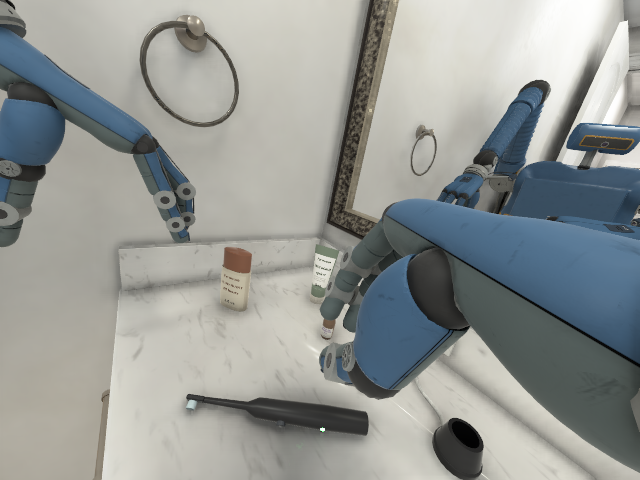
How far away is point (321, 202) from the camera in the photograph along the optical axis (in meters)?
0.77

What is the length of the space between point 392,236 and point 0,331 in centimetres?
72.4

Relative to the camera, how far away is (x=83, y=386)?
55.5 cm

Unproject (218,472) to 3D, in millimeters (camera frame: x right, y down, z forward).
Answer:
(-111, 255, 260)

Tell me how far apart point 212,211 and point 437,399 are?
1.984 ft

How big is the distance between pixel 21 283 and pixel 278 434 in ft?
1.77

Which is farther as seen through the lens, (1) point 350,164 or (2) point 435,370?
(1) point 350,164

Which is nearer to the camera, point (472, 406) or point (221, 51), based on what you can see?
point (472, 406)

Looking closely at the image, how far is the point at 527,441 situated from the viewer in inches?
14.13

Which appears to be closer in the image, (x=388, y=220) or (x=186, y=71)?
(x=388, y=220)

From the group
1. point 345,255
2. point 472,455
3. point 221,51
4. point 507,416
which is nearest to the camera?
point 345,255

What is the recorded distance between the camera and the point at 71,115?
261mm

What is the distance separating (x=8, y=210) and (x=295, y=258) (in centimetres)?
57.6

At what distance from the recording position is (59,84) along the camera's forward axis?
250 millimetres

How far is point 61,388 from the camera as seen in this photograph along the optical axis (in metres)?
0.53

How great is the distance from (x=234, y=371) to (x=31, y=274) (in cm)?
42.7

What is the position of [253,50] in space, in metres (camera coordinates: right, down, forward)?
(-0.146, -0.415, 0.519)

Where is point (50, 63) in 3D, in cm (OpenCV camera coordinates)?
(-28.8, -18.8, 25.3)

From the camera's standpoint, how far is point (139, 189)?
488 millimetres

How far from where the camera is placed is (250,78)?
534 mm

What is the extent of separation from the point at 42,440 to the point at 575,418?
37.37 inches

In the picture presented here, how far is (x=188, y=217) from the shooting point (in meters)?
0.40

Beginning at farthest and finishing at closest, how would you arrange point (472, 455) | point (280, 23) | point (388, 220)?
point (280, 23)
point (472, 455)
point (388, 220)
